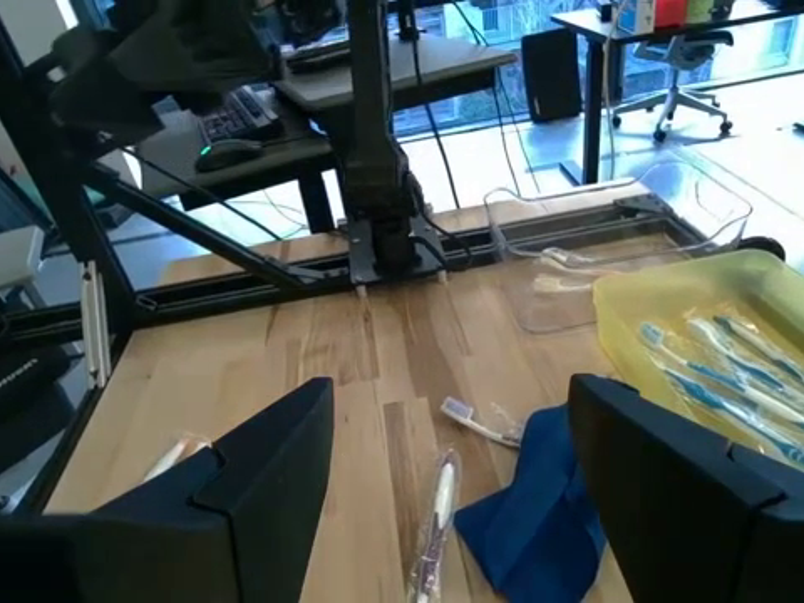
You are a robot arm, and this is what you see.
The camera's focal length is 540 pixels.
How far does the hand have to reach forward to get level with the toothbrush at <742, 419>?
About 27.1 centimetres along the axis.
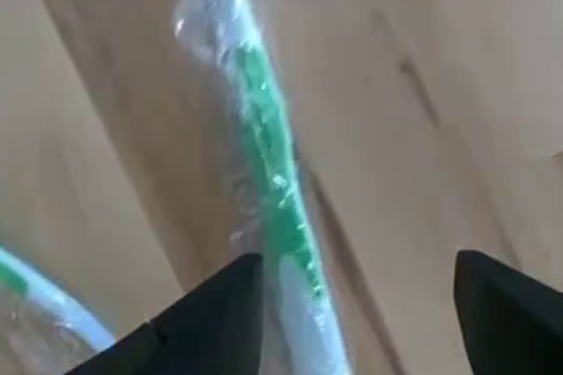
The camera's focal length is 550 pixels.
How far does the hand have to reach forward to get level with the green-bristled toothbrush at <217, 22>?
About 3.9 centimetres along the axis.
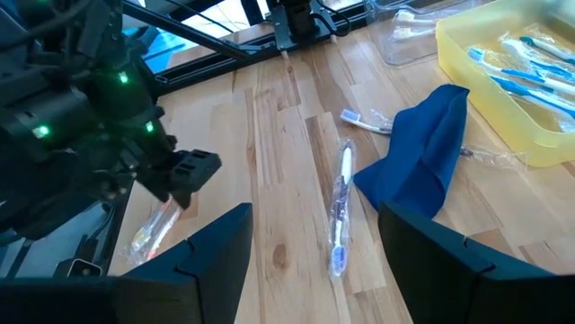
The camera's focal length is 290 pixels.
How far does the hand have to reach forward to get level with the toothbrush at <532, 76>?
About 29.8 centimetres along the axis.
